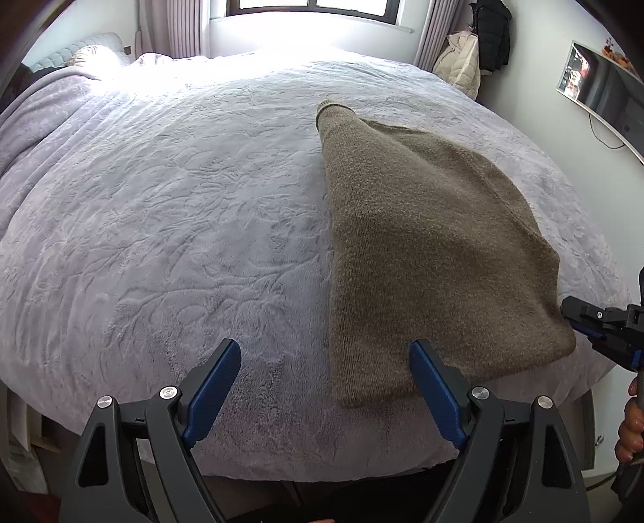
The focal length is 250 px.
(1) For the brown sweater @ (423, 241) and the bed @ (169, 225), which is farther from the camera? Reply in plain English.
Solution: That would be the bed.
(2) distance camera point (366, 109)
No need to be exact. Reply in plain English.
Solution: 38cm.
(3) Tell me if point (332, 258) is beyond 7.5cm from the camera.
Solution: Yes.
